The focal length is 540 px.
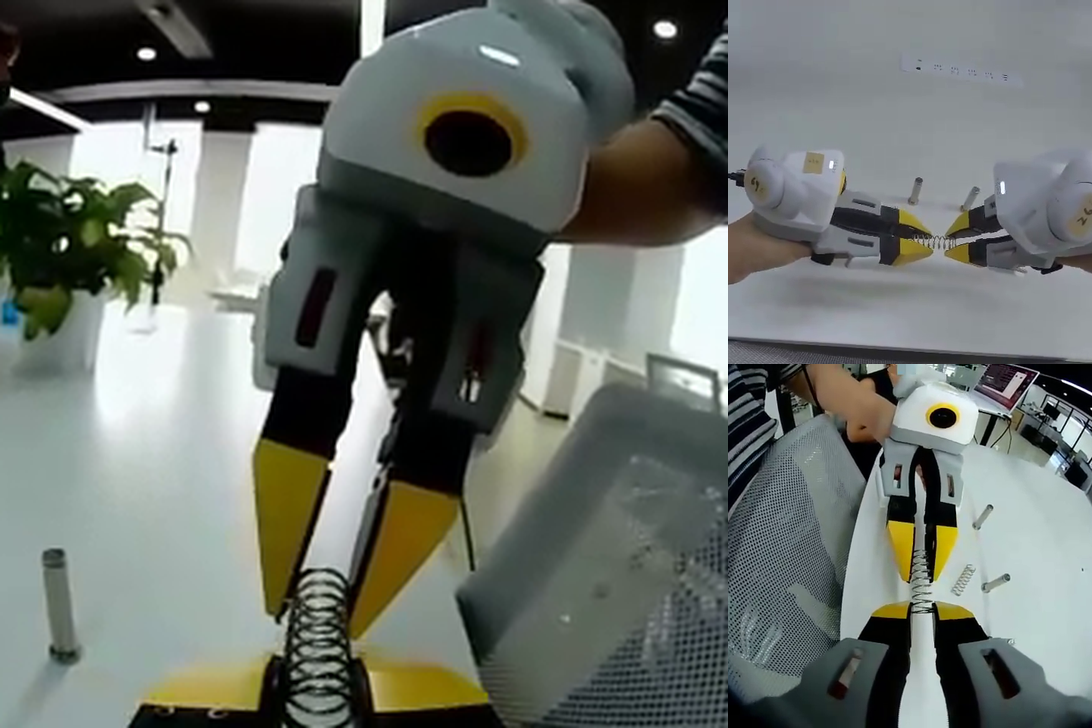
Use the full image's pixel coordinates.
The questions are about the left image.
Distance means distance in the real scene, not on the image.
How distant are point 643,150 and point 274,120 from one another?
191.38 inches

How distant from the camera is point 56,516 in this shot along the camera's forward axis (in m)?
0.315

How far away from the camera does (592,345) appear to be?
4121 millimetres

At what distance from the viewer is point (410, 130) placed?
5.02 inches

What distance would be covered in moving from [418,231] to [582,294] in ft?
14.266

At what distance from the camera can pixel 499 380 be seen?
6.09 inches

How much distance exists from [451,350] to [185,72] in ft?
15.510

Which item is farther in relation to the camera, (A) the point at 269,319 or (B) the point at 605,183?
(B) the point at 605,183

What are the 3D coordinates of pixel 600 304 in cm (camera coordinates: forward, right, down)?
(410.3, 195.5, -52.3)

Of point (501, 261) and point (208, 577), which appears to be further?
point (208, 577)

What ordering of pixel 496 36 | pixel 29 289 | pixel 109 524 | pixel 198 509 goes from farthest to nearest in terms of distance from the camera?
pixel 29 289
pixel 198 509
pixel 109 524
pixel 496 36

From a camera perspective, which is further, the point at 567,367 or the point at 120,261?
the point at 567,367

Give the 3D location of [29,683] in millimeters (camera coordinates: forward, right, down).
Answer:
(167, -142, 137)

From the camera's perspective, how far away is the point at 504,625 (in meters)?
0.281

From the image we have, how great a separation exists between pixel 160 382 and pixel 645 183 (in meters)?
0.683

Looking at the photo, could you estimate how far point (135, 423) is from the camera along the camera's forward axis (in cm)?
55.2

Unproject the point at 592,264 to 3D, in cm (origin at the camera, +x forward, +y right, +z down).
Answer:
(407.7, 188.9, -84.7)

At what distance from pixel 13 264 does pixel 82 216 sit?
0.129 meters

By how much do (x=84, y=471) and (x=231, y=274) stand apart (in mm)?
4371

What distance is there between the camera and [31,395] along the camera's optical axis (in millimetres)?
583

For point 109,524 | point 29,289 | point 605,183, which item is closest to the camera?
point 605,183

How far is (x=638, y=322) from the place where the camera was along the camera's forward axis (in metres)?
3.938

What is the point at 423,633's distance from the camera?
0.274 m
